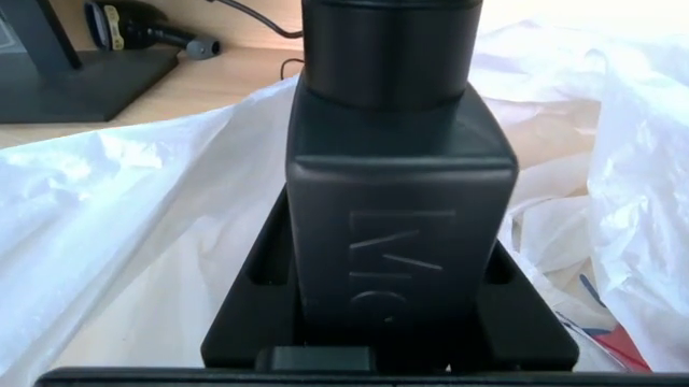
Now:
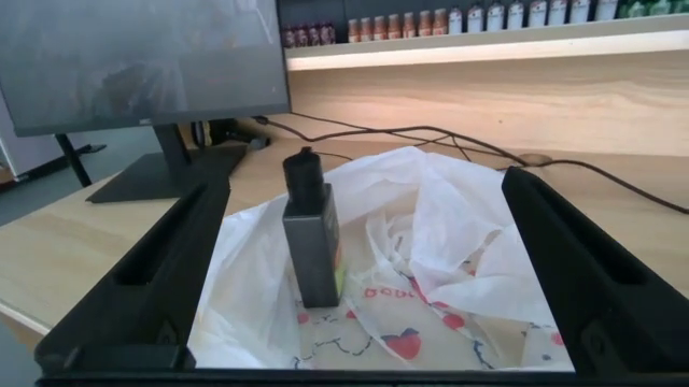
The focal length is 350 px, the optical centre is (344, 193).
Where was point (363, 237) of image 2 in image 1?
hidden
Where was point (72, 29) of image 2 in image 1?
out of view
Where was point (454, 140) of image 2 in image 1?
hidden
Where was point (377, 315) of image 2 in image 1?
out of view
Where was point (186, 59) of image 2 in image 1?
out of view
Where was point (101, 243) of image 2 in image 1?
out of view
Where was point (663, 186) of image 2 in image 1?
out of view
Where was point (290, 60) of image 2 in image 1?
out of view
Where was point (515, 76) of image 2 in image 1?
out of view
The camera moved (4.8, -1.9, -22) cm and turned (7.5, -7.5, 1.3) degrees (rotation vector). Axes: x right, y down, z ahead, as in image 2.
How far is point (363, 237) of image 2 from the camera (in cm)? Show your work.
Match in image 1: hidden, so can't triangulate
Depth ≈ 39.3 cm
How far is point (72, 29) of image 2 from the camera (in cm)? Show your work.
Match in image 1: out of view, so can't triangulate
Depth ≈ 51.8 cm
